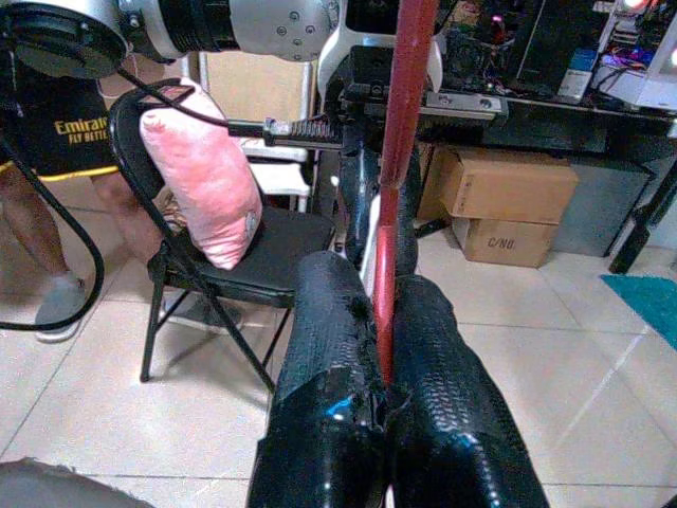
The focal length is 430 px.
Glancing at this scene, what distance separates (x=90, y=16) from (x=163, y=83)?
725mm

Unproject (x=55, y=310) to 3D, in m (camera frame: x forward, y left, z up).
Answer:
(1.224, 0.822, -0.176)

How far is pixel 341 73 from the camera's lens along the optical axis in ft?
0.678

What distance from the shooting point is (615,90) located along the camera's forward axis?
1507 mm

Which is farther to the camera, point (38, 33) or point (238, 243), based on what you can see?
point (238, 243)

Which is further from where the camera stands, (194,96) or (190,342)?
(190,342)

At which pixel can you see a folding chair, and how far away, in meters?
(202, 266), 0.929 meters

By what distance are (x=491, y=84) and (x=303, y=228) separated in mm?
845

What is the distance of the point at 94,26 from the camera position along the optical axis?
0.257 m

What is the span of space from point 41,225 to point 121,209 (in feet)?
0.942

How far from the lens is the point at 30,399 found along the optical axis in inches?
40.71

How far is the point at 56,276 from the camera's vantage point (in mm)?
1244

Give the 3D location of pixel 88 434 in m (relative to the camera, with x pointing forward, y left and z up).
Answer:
(0.973, 0.577, -0.424)

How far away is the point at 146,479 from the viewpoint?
904 millimetres

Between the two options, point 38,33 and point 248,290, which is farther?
point 248,290

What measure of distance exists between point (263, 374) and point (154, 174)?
0.519 meters

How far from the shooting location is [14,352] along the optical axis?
1143 millimetres

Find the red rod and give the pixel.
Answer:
(397,159)

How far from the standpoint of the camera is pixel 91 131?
96.4 cm
